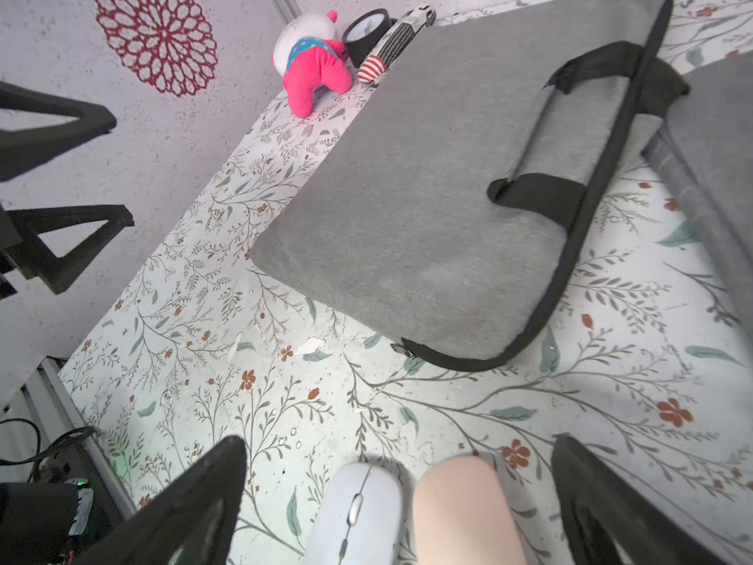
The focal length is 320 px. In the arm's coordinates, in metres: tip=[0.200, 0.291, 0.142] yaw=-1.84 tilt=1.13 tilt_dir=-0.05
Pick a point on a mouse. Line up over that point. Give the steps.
Mouse: at (357, 514)
Spot straight below the gripper: (488, 488)
Gap right in the image: about -0.078 m
Gap up in the image: about -0.011 m
Image right, in the arm's axes = (cos(yaw), sin(yaw)) = (cos(-1.84), sin(-1.84)) = (-0.266, -0.964)
Image up, in the arm's axes = (-sin(yaw), cos(yaw)) = (0.964, -0.266)
Move = gap right * image right + gap up * image up = -0.078 * (-0.266, -0.964) + (-0.011) * (0.964, -0.266) = (0.010, 0.078) m
New position = tip + move = (0.200, 0.291) + (0.010, 0.078) = (0.210, 0.369) m
Length of the move = sqrt(0.010^2 + 0.078^2) = 0.079 m
Lined up to begin with (within 0.02 m)? 0.079 >= 0.02, so no
